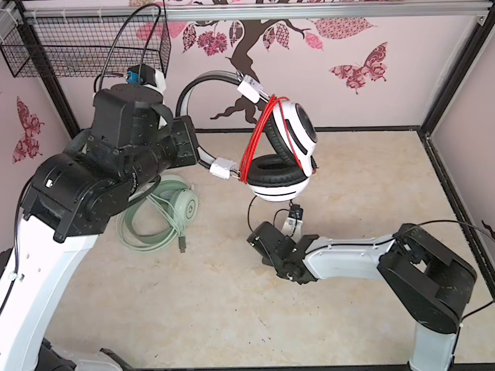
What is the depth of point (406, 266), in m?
0.500
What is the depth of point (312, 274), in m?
0.676
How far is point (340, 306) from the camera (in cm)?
87.5
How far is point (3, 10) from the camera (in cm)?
85.4
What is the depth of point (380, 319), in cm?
85.4
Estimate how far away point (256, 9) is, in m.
0.954
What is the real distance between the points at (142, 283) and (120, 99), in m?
0.648
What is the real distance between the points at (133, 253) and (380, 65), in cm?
89.3
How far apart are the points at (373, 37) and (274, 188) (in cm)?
71.3
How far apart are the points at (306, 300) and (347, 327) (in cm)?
10.4
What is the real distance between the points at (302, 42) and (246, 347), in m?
0.799
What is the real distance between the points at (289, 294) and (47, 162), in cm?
68.0
